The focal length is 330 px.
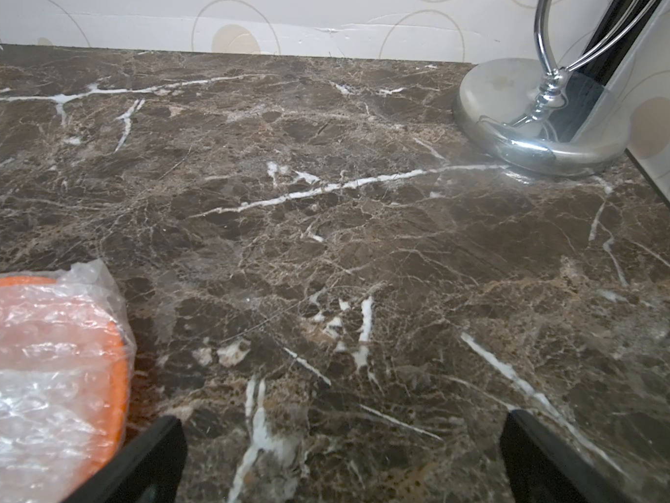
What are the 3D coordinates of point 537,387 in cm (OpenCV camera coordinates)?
(10.3, 6.4, 16.6)

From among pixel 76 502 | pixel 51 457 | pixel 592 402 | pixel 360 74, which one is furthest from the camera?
pixel 360 74

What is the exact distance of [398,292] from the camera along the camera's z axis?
0.20 meters

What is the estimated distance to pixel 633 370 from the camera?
17.1 centimetres

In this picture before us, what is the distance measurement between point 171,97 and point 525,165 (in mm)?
316

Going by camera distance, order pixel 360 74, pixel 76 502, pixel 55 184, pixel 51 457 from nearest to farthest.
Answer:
pixel 76 502 → pixel 51 457 → pixel 55 184 → pixel 360 74

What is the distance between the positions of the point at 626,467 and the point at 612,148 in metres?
0.21

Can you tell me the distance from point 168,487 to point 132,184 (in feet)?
0.69

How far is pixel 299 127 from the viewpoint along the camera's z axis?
0.28 metres

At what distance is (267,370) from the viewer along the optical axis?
0.553 ft

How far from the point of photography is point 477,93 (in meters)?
0.28

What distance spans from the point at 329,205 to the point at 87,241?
15.7 centimetres

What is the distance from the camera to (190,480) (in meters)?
0.14

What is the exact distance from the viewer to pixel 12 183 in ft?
0.78

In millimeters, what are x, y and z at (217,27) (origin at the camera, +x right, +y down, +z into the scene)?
(-136, -243, 378)

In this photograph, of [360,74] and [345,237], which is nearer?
[345,237]

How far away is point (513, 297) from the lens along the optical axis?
195 mm

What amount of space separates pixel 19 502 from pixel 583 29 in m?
0.57

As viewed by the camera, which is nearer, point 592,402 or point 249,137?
point 592,402

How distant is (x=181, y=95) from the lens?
1.008 ft

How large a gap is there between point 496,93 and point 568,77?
55 mm

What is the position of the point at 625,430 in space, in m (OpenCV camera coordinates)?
(0.140, 0.080, 0.156)

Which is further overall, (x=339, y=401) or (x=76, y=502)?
(x=339, y=401)
